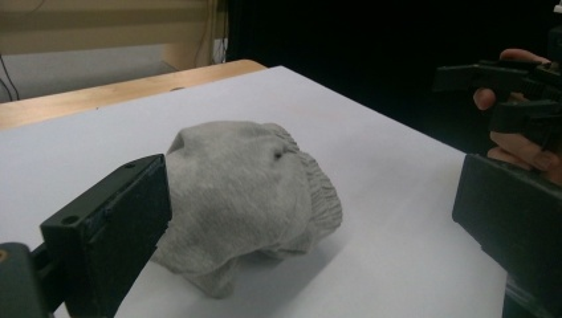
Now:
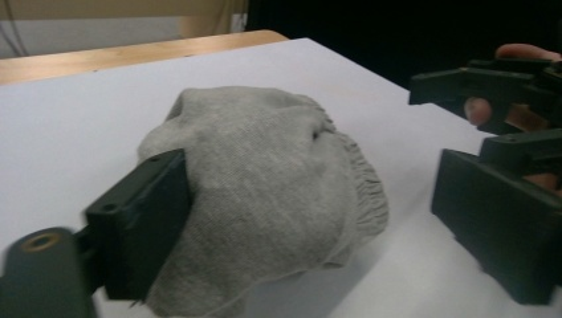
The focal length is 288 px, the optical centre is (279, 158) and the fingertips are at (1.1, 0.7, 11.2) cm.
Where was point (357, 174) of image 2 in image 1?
[314, 182]
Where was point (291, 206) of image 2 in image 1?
[258, 200]
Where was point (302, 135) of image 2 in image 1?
[265, 156]
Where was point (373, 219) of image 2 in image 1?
[328, 216]
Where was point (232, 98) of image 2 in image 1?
[217, 134]
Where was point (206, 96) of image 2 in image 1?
[198, 133]
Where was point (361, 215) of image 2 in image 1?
[319, 213]
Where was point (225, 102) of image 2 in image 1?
[212, 138]
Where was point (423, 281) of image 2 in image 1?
[377, 266]
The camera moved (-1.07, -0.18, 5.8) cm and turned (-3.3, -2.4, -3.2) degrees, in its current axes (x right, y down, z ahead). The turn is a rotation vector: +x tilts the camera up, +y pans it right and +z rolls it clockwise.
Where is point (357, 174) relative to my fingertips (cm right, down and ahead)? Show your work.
Same point in image 1: (314, 182)
Lens distortion: small
With the camera's turn undone = (314, 182) rotated by (3.3, 2.4, 3.2) degrees = (325, 168)
Parallax in x = 325 − 357 = -32 px
Pixels from centre = 325 − 279 = 46 px
Depth = (focal length × move right − pixels from centre × move ahead) / parallax = (288 × (-1.07) − 46 × 5.8) / (-32) = (-308.16 − 266.8) / (-32) = -574.96 / (-32) = 18.0 cm
Right of the camera = (x − centre x) × depth / focal length = (357 − 279) × 18.0 / 288 = 4.9 cm
Down from the camera = (y − centre y) × depth / focal length = (174 − 158) × 18.0 / 288 = 1.0 cm
From the fingertips = (right, down, depth) − fingertips = (4.9, 1.0, 18.0) − (1.1, 0.7, 11.2) = (3.8, 0.3, 6.8) cm
Between the fingers? no
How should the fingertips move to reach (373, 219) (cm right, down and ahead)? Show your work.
Same point in image 1: (328, 216)
Lens distortion: small
With the camera's turn undone = (328, 216) rotated by (3.3, 2.4, 3.2) degrees = (337, 202)
Parallax in x = 337 − 373 = -36 px
Pixels from centre = 337 − 279 = 58 px
Depth = (focal length × move right − pixels from centre × move ahead) / parallax = (288 × (-1.07) − 58 × 5.8) / (-36) = (-308.16 − 336.4) / (-36) = -644.56 / (-36) = 17.9 cm
Right of the camera = (x − centre x) × depth / focal length = (373 − 279) × 17.9 / 288 = 5.8 cm
Down from the camera = (y − centre y) × depth / focal length = (219 − 158) × 17.9 / 288 = 3.8 cm
From the fingertips = (right, down, depth) − fingertips = (5.8, 3.8, 17.9) − (1.1, 0.7, 11.2) = (4.7, 3.1, 6.7) cm
Between the fingers? no
